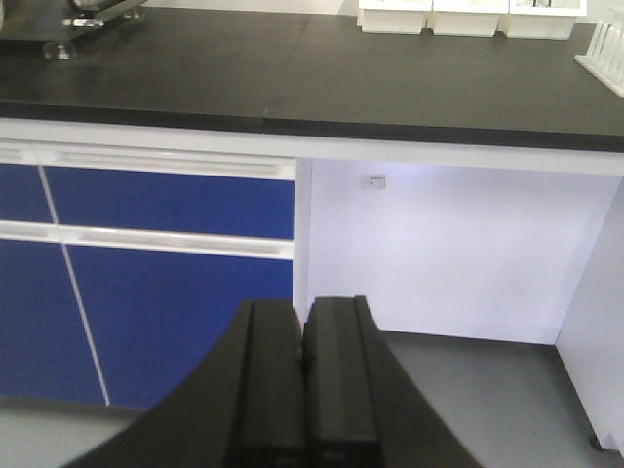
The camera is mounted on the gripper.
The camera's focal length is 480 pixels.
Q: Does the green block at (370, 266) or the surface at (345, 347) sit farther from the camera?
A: This photo doesn't show any green block.
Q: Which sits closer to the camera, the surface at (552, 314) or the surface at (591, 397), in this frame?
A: the surface at (591, 397)
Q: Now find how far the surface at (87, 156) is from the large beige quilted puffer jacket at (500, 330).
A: This image doesn't seem to have a large beige quilted puffer jacket in it.
